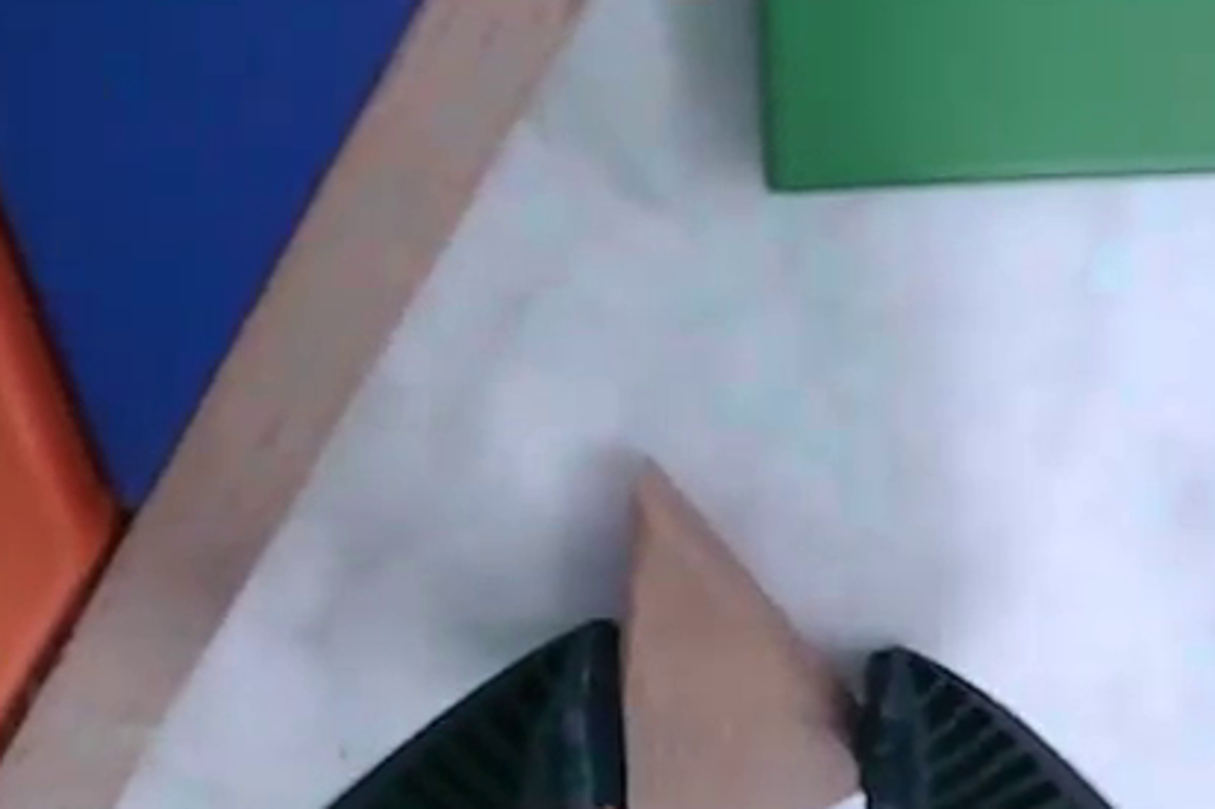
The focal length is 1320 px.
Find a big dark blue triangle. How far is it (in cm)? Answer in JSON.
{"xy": [130, 66], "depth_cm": 9.2}
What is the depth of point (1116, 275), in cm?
10.5
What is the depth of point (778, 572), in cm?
11.5
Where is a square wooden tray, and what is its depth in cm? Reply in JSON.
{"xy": [378, 272], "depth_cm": 9.8}
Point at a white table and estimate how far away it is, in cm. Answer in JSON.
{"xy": [1098, 422], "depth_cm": 11.0}
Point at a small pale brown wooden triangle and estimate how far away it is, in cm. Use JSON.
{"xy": [707, 707], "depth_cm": 11.4}
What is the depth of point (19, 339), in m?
0.099
